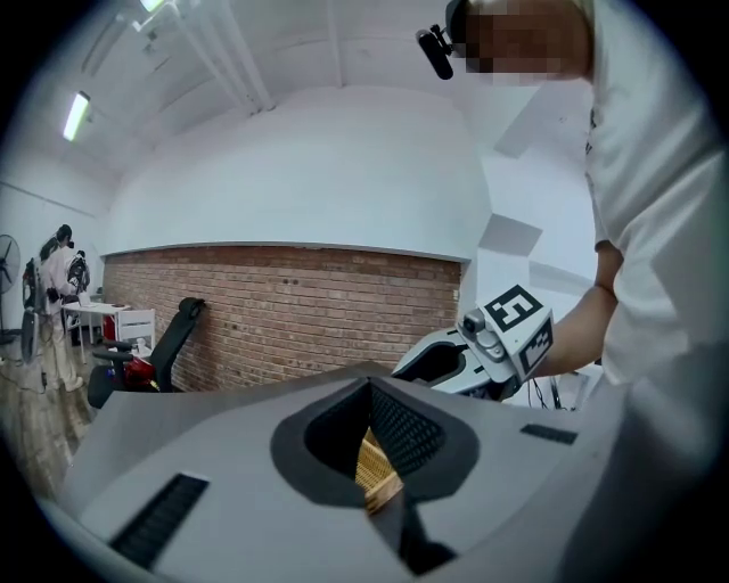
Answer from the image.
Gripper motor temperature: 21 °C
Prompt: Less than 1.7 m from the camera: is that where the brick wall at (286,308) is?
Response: yes

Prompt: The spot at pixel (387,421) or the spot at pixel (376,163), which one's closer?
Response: the spot at pixel (387,421)

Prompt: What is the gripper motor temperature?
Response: 21 °C

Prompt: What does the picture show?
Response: A fisheye view from a gripper in a white-walled room with a strip of brick, with a person in a white top close by on the right holding a device with black-and-white markers, and others in the background at left.

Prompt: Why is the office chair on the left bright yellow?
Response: It isn't yellow; it's black.

